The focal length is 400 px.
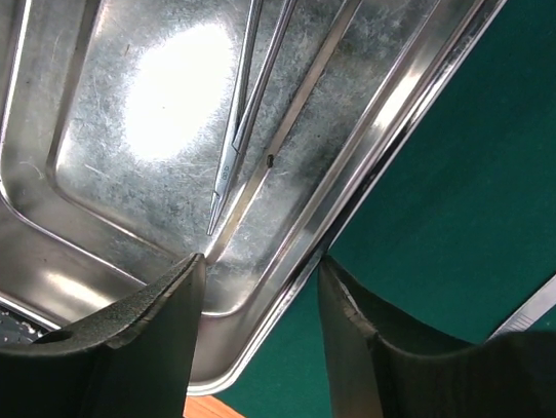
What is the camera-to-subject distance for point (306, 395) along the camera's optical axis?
0.225m

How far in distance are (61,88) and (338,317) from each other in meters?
0.156

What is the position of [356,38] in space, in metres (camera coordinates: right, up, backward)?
(0.029, 0.063, -0.148)

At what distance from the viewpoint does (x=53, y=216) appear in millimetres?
204

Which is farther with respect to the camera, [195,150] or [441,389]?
[195,150]

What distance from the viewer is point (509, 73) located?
0.144 m

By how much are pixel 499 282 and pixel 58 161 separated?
0.697 feet

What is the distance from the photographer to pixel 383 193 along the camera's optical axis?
17.1 centimetres

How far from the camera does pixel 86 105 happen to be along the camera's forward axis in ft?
0.578

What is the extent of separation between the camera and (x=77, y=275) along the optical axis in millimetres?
205

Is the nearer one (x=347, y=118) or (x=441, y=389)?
(x=441, y=389)

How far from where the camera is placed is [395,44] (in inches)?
5.77

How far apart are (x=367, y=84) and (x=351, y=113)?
1.2cm

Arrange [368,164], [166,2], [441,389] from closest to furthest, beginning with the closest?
[441,389], [368,164], [166,2]

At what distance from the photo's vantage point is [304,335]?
0.682 feet

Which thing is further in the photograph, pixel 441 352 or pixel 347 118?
pixel 347 118

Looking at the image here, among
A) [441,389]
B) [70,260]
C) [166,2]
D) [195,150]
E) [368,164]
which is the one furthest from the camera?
[70,260]

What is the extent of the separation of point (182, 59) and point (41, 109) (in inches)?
2.88

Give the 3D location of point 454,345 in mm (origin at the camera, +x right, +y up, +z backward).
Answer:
(32, -24, -70)

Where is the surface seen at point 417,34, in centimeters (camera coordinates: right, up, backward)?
(5.0, 6.3, -14.4)

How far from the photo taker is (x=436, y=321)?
0.628ft

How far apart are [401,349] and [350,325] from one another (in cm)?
2.3

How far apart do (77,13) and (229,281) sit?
0.135 m
